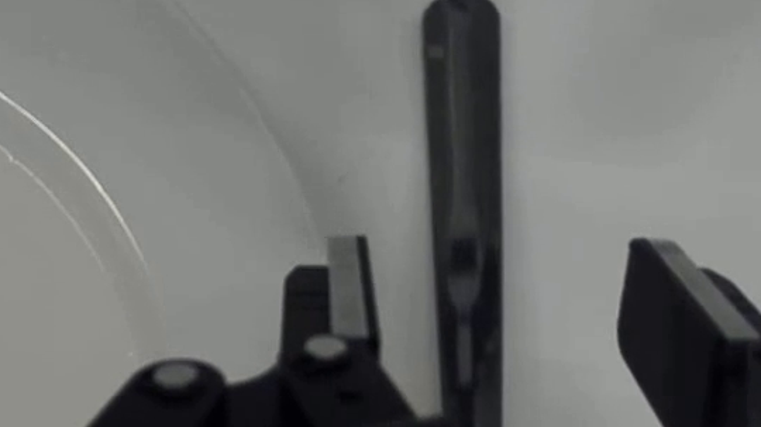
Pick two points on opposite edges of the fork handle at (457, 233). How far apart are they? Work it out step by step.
Actual size ≈ 1.4 cm
Edge pixels: (431, 234), (501, 232)
Size in the image = sqrt((501 - 431)^2 + (234 - 232)^2) = 70 px
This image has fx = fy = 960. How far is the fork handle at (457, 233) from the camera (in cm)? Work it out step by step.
Distance = focal length * actual size / size in the image = 960 * 1.4 / 70 = 19.2 cm
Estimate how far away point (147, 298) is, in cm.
20.2
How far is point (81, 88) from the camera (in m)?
0.20
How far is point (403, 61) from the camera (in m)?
0.20
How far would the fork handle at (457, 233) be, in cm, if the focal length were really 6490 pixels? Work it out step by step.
Distance = focal length * actual size / size in the image = 6490 * 1.4 / 70 = 129.8 cm
